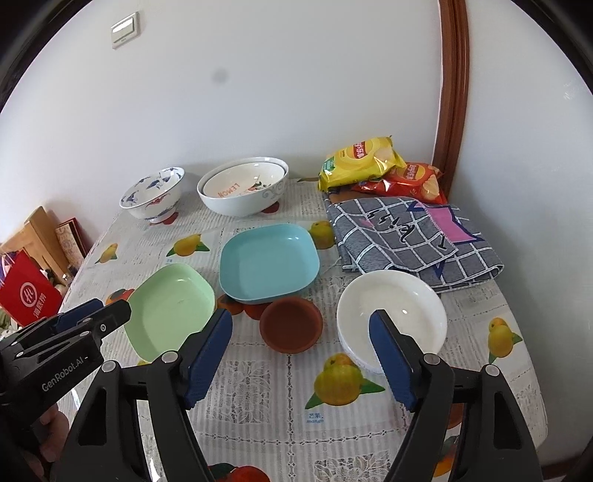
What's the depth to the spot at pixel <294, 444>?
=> Somewhere near 172 millimeters.
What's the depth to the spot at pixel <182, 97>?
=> Somewhere near 403 millimeters.
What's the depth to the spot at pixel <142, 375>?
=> Somewhere near 63 millimeters.
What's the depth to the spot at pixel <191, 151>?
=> Somewhere near 501 millimeters.
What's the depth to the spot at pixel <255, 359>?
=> Somewhere near 247 millimeters.
